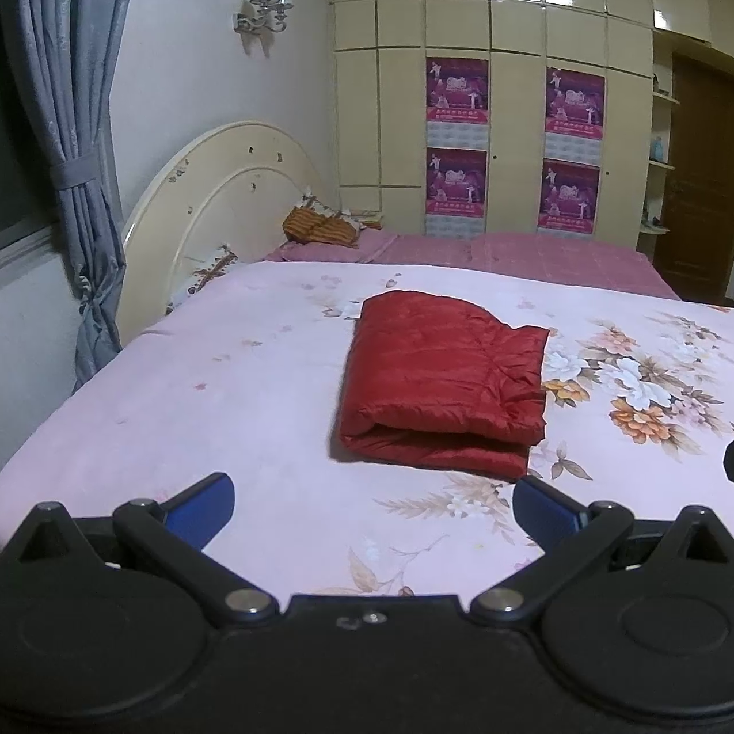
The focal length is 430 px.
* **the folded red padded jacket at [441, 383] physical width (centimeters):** 23.9
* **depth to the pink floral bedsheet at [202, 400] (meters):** 0.543
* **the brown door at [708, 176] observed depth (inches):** 90.3
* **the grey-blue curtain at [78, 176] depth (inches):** 29.2
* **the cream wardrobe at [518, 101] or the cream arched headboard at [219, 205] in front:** cream arched headboard
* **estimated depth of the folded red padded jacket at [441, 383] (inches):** 18.3
